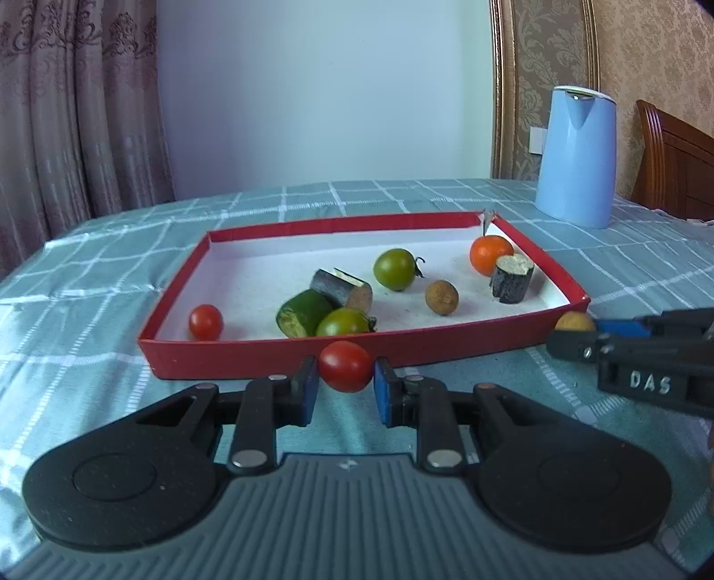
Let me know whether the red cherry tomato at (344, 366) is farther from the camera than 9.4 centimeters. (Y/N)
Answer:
Y
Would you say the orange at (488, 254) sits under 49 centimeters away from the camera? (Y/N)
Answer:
Y
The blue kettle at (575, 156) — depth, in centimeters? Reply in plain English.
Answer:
From the viewpoint of this photo, the blue kettle at (575, 156) is 41.2 centimeters away.
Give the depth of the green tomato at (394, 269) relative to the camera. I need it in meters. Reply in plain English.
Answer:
From where the picture was taken, the green tomato at (394, 269) is about 0.266 meters away.
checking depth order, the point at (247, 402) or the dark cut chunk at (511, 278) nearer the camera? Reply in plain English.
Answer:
The point at (247, 402) and the dark cut chunk at (511, 278) differ in depth, and the closer of them is the point at (247, 402).
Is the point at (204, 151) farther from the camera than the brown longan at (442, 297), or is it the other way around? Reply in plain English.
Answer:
Between the point at (204, 151) and the brown longan at (442, 297), the greater distance from the camera belongs to the point at (204, 151).
